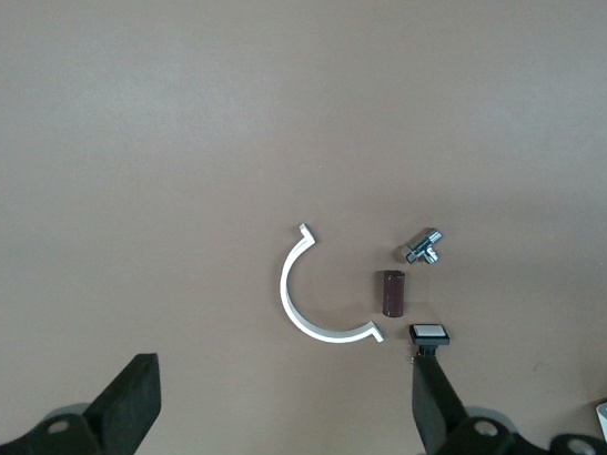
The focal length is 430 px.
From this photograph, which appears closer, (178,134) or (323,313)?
(178,134)

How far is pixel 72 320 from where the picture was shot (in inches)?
24.93

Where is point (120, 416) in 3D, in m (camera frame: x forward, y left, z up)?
(0.125, 0.052, -0.054)

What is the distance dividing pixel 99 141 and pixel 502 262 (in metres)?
0.586

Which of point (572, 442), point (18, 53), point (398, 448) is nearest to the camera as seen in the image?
point (572, 442)

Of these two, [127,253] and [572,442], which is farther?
[127,253]

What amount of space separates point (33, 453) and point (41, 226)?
1.940ft

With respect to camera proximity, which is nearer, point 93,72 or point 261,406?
point 93,72

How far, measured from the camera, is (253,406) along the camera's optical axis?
656 mm

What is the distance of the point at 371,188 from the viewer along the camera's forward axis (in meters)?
0.591

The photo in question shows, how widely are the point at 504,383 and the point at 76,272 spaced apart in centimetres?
65.2

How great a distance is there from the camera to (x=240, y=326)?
2.072 feet

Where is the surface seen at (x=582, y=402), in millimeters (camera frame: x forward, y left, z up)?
(648, -426, -267)

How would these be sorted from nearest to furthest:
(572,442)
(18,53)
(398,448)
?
1. (572,442)
2. (18,53)
3. (398,448)

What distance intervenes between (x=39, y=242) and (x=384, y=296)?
1.618ft

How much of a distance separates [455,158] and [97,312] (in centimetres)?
55.5

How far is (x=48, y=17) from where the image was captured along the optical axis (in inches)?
21.84

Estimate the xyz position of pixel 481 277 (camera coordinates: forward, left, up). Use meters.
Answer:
(0.613, -0.256, -0.073)

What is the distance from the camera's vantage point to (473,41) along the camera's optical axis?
55.2cm

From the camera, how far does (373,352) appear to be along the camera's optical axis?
2.088ft

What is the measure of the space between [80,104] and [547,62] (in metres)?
0.626

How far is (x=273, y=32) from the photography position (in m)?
0.554

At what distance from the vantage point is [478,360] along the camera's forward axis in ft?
2.091
